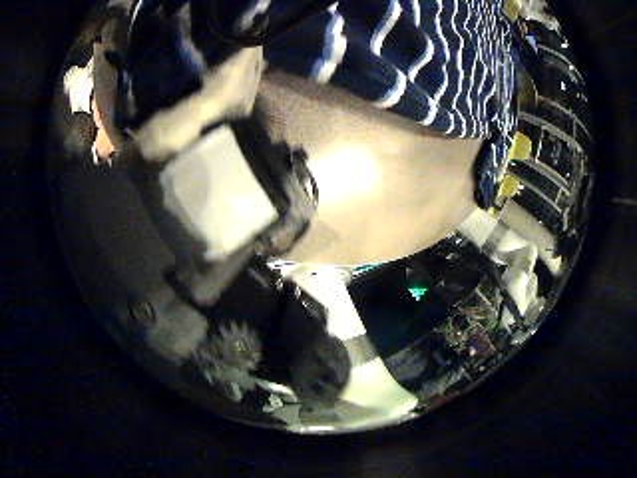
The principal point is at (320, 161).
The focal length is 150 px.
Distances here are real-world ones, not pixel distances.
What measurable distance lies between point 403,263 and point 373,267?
8.6cm

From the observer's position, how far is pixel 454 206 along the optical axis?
15.7cm

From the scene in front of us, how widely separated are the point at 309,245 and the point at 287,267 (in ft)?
0.414

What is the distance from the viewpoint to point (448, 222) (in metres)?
0.171

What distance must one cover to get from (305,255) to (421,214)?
0.383 feet

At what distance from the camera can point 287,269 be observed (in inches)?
7.18

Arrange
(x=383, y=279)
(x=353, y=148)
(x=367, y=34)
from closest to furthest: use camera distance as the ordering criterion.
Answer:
1. (x=367, y=34)
2. (x=353, y=148)
3. (x=383, y=279)

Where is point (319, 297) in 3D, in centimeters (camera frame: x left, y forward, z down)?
(0.2, 16.0, 18.7)

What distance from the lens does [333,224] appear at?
98 mm

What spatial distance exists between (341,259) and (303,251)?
41 millimetres

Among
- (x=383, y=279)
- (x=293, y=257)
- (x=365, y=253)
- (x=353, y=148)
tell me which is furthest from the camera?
(x=383, y=279)

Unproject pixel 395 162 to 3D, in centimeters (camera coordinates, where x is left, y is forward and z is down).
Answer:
(-4.9, 9.4, 0.1)

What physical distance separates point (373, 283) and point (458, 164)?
0.333 meters

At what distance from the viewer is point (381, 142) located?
0.084 m

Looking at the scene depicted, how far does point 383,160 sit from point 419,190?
0.056m

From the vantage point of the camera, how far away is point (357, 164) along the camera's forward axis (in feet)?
0.281

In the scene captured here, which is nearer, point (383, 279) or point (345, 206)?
point (345, 206)

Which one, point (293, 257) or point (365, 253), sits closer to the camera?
point (293, 257)

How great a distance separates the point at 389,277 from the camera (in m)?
0.285

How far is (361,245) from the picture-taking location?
0.118 metres

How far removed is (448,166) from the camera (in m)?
0.116

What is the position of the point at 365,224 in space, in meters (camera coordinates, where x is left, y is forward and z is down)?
(-0.034, 0.108, 0.048)
